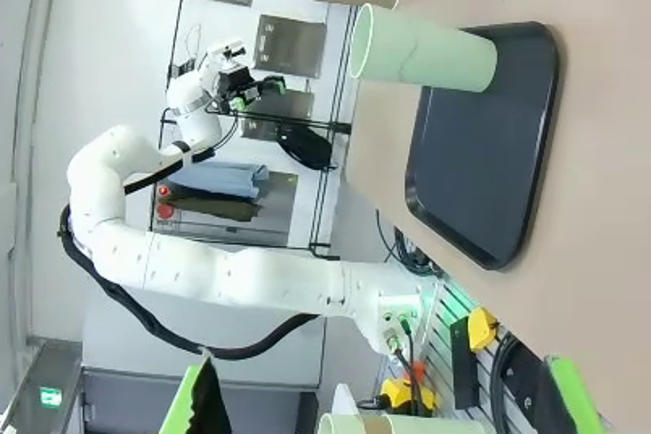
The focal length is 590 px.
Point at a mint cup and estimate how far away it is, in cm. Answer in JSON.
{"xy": [395, 46], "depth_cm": 60.9}
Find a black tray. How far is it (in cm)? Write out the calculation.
Location: (480, 143)
Opposite edges: (457, 247), (504, 24)
Size in the image = √((504 − 457)² + (247 − 24)²) = 228 px
Real size ≈ 26.4 cm
Depth = focal length × real size / size in the image = 590 × 26.4 / 228 = 68.3 cm
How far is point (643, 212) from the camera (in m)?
0.41
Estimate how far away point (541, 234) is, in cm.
54.5
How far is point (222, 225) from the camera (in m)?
4.44
